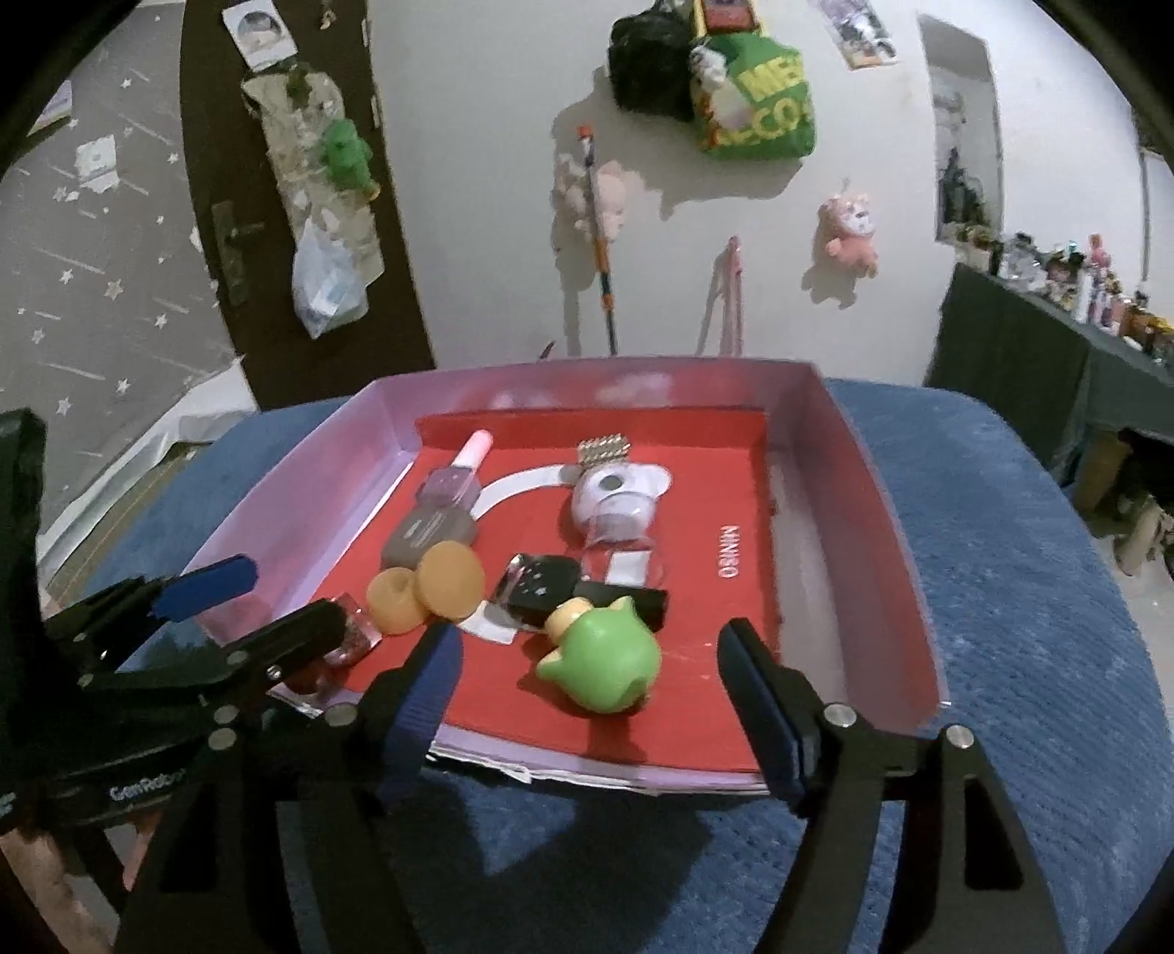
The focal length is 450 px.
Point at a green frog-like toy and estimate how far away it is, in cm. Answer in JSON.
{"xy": [605, 664], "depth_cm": 15.4}
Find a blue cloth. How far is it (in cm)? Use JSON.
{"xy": [503, 866], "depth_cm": 12.3}
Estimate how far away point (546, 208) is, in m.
1.149
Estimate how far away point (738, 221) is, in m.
1.069
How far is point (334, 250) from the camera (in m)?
0.840
